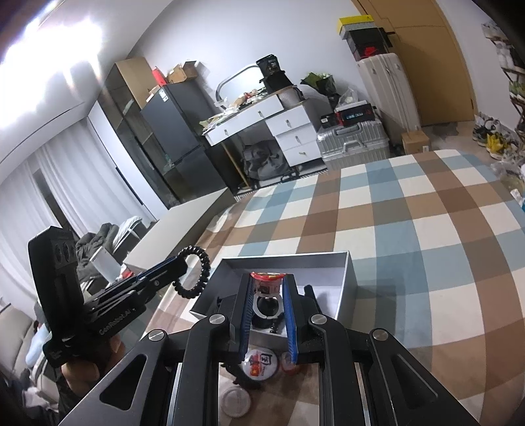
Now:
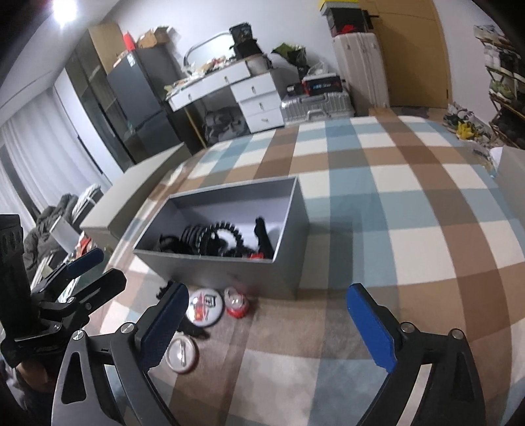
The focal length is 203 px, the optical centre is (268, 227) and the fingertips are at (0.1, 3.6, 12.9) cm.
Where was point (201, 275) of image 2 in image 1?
[258, 337]
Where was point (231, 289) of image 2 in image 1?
[287, 353]
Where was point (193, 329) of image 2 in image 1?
[249, 382]
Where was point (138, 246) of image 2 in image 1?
[195, 308]
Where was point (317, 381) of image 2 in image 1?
out of view
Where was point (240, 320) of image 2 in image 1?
[293, 377]
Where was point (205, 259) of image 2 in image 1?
[264, 333]
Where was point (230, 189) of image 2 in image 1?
[286, 257]
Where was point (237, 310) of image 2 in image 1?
[291, 369]
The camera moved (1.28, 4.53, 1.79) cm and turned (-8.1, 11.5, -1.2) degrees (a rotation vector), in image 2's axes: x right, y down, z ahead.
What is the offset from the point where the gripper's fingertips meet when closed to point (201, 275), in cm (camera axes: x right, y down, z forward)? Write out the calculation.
Match in image 1: (258, 337)
Lens distortion: too large to triangulate
Depth by eye: about 17.9 cm
Right of the camera: about -6.3 cm
Down from the camera: about 4.5 cm
From the fingertips = (right, down, depth) - fingertips = (-6.3, 4.5, 17.9) - (0.1, 3.6, 12.9) = (-6.4, 0.9, 5.0) cm
Between the fingers? no
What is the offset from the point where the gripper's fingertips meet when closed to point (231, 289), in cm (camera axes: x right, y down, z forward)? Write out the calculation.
Match in image 1: (287, 353)
Lens distortion: too large to triangulate
Depth by eye: about 17.3 cm
Right of the camera: about -3.3 cm
Down from the camera: about 5.5 cm
From the fingertips = (right, down, depth) - fingertips = (-3.3, 5.5, 17.3) - (0.1, 3.6, 12.9) = (-3.4, 1.9, 4.4) cm
Between the fingers? no
